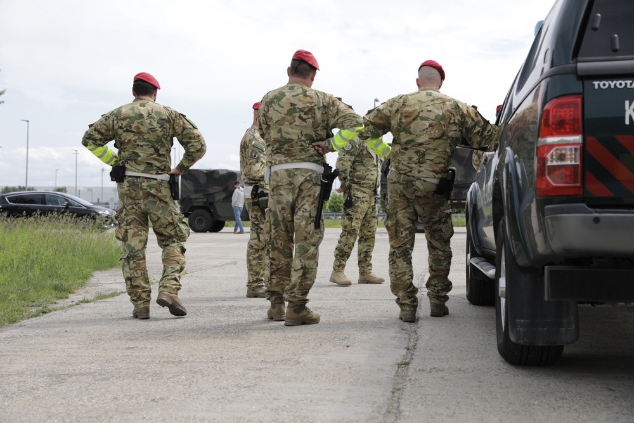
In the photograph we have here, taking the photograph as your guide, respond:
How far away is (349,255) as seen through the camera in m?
8.91

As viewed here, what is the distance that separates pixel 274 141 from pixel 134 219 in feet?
4.42

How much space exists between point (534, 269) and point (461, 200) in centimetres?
1812

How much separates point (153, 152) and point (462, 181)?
15.7 metres

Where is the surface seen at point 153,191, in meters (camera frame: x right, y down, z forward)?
(-1.32, -0.16, 6.30)

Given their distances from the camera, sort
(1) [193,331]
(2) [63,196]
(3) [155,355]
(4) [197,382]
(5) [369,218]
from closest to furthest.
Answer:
(4) [197,382], (3) [155,355], (1) [193,331], (5) [369,218], (2) [63,196]

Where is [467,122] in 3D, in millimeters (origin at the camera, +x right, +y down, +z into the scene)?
(1129, -665, 5820)

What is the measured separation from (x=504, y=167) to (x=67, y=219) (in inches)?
381

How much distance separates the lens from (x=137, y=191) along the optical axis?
6289 mm

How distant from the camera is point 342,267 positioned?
8.84 m

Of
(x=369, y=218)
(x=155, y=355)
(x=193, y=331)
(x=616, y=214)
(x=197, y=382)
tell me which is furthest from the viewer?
(x=369, y=218)

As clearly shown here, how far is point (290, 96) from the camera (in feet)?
19.4

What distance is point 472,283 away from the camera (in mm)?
6836

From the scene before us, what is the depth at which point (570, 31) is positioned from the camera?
11.2 ft

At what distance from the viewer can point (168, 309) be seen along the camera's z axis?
21.6ft

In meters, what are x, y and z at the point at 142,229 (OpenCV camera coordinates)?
(-1.43, 0.15, 6.38)

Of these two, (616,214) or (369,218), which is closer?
(616,214)

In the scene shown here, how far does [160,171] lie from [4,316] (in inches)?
66.5

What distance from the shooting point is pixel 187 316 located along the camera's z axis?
20.9ft

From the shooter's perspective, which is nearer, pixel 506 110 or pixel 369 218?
pixel 506 110

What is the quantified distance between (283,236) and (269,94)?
1.11 metres

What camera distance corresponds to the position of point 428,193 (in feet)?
19.1

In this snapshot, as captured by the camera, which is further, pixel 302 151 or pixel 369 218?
pixel 369 218
